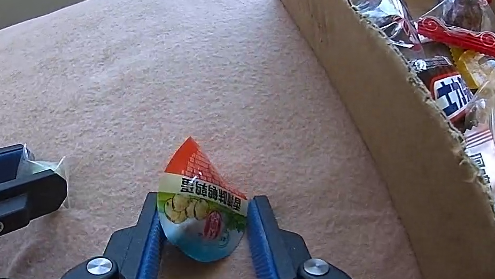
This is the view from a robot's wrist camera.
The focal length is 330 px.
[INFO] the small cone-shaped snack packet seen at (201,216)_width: 3.8 cm
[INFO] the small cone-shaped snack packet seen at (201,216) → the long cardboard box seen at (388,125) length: 7.3 cm
